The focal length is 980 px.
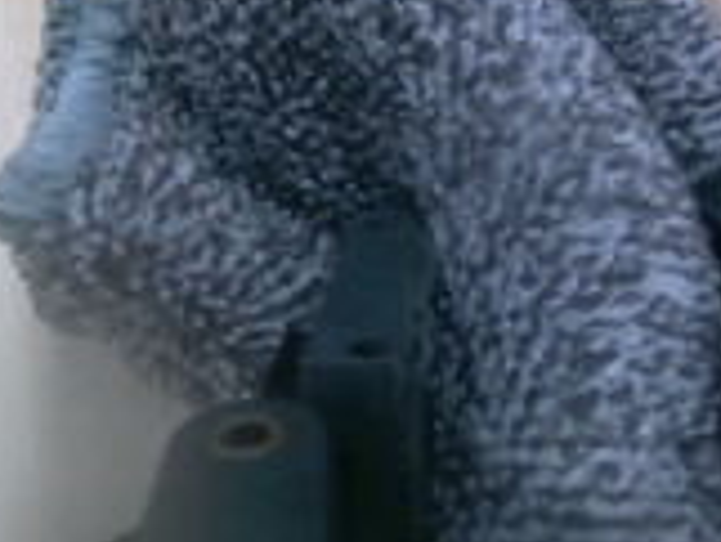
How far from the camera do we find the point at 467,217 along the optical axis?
0.090 m

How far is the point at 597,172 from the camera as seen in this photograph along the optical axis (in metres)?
0.085

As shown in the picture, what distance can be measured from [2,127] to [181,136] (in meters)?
0.054

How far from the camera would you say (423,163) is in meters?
0.095

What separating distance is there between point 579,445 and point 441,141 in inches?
1.30

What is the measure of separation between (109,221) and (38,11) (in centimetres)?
7.3

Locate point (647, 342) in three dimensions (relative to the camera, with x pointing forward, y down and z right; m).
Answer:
(0.078, 0.006, 0.024)

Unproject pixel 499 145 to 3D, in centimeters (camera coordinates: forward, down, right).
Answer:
(9.0, -1.2, 1.3)

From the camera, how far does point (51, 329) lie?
12.8 cm

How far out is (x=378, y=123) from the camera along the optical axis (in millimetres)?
97

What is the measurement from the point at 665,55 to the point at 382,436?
62mm

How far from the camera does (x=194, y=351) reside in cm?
9.7

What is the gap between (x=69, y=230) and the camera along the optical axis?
9.6 centimetres

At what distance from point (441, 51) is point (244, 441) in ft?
0.143

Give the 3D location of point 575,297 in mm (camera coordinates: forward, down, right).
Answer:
(81, 2, 18)

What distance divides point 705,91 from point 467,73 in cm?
3.1

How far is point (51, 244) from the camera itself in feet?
0.317

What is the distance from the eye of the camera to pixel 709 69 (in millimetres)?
107
